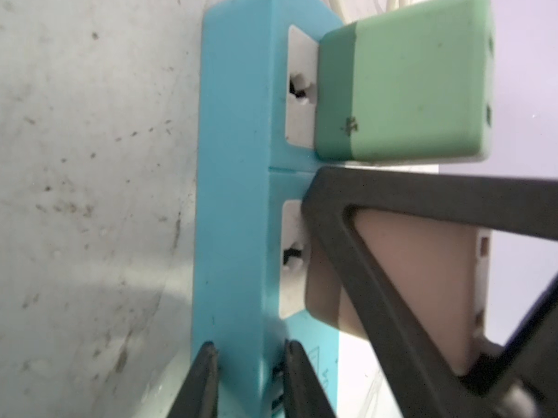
How far do the fingertips need to slide left or right to match up with the green plug?
=> right 4.2 centimeters
Tell me the end-effector-frame translation to the blue power strip.
=> right 0.2 centimeters; up 5.0 centimeters; forward 2.1 centimeters
Find the depth of the green plug.
=> 8.4 centimeters
How far do you have to raise or lower the gripper, in its own frame, to point straight at the green plug?
=> up 7.7 centimeters
